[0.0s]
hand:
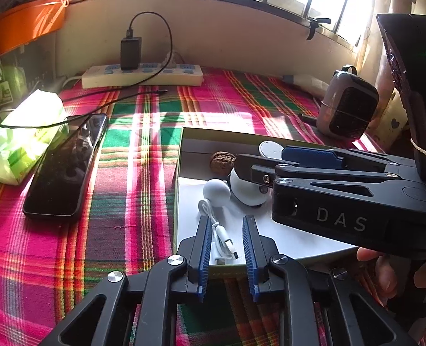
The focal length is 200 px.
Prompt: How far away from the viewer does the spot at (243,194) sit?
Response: 0.185 m

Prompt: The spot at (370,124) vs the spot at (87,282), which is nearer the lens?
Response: the spot at (87,282)

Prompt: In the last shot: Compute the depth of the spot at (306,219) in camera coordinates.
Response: 0.073 m

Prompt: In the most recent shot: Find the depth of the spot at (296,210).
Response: 0.076 m

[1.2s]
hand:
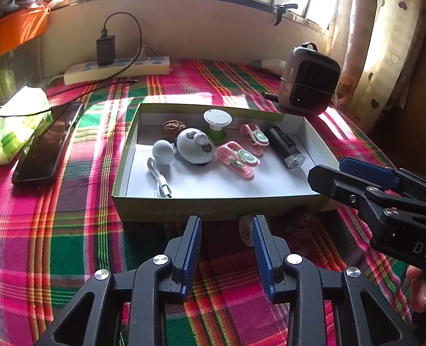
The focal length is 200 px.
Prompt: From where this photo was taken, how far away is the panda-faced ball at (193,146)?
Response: 0.211 m

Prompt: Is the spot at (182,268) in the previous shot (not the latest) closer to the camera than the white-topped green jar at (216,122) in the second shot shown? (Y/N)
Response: Y

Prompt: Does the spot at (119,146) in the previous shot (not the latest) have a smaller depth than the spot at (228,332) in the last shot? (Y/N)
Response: N

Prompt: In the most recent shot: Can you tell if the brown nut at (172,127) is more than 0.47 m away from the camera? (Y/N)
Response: N

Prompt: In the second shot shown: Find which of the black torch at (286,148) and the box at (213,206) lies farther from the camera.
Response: the black torch

